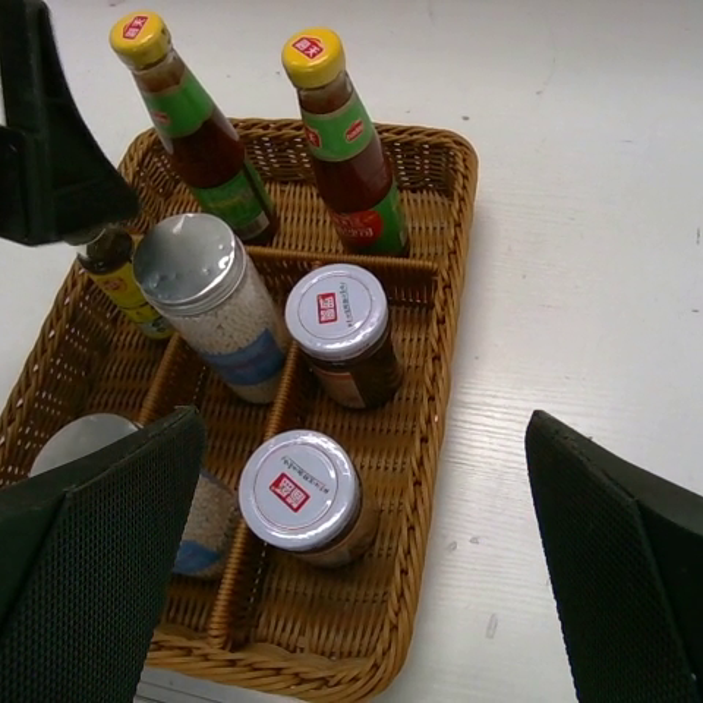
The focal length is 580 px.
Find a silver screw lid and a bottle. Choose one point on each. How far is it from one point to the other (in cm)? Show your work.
Silver screw lid: at (189, 262), depth ≈ 29.7 cm
Bottle: at (202, 145), depth ≈ 38.1 cm
Difference across the image ≈ 9.5 cm
Depth difference = 38.1 - 29.7 = 8.4 cm
Straight-line distance = √(difference across the image² + depth difference²) = √(9.5² + 8.4²) = 12.7 cm
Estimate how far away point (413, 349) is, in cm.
43.1
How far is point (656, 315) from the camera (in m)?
0.424
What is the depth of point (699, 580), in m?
0.067
